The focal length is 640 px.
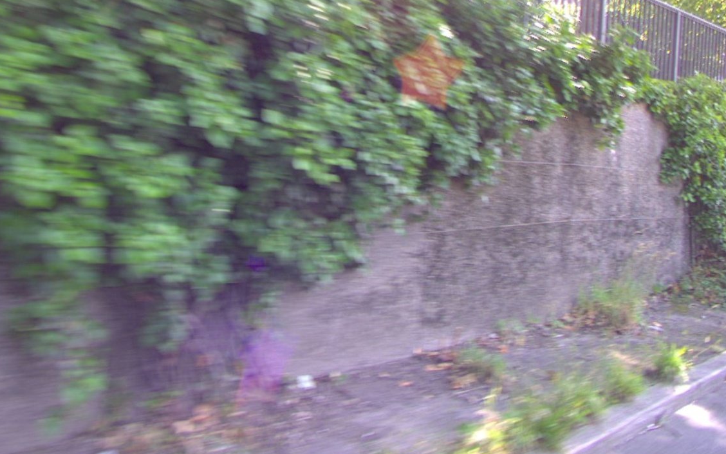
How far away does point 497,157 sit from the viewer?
4715 mm

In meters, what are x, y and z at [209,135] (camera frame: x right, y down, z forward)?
(-0.65, -0.37, 2.64)

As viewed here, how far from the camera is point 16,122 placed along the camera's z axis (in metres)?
2.30

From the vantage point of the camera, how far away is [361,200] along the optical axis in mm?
3338

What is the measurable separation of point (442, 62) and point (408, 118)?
53 cm

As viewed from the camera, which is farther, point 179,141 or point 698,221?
point 698,221

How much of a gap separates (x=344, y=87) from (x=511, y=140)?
192 cm

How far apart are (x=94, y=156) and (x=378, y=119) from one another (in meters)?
1.73

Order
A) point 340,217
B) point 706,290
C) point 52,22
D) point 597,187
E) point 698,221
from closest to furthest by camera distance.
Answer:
point 52,22, point 340,217, point 597,187, point 706,290, point 698,221

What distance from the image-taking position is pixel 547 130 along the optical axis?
5.72 m

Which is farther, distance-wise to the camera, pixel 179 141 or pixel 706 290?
pixel 706 290

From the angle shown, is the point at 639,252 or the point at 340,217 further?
the point at 639,252

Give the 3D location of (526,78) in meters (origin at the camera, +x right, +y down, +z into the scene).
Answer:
(1.13, -1.00, 4.52)

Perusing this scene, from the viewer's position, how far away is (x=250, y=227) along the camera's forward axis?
10.3ft

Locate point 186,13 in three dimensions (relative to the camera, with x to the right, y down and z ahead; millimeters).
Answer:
(-766, -891, 2656)

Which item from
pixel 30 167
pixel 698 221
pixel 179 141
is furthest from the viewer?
pixel 698 221

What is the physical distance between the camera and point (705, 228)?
8.55 metres

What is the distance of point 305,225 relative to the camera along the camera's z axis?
3.55 meters

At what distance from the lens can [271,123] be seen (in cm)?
282

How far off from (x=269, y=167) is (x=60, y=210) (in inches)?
37.5

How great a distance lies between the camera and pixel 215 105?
265 cm

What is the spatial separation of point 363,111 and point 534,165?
2.74 metres

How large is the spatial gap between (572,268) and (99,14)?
16.1 ft
